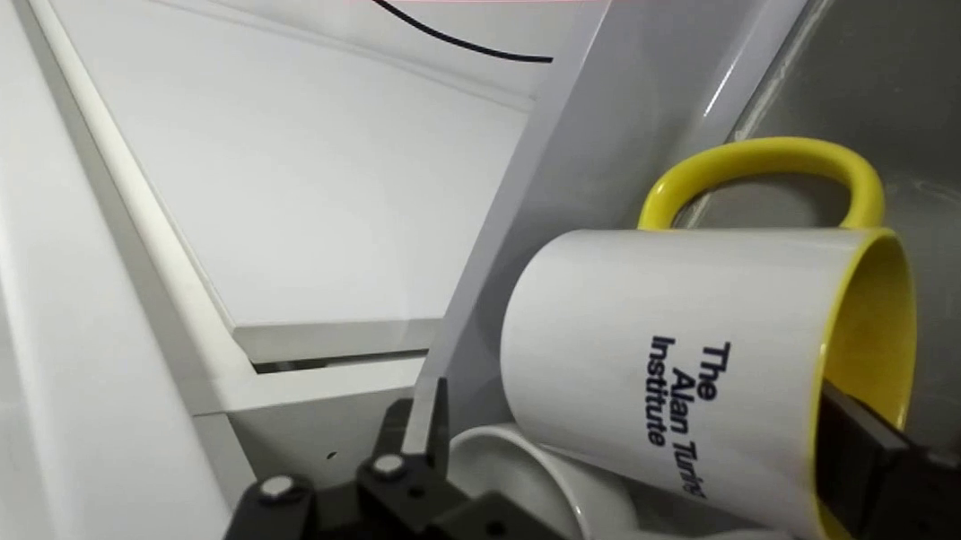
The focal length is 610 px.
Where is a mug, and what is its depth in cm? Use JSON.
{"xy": [682, 333], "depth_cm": 15.2}
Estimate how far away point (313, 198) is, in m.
0.350
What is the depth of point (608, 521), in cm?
21.7
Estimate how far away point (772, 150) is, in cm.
20.1
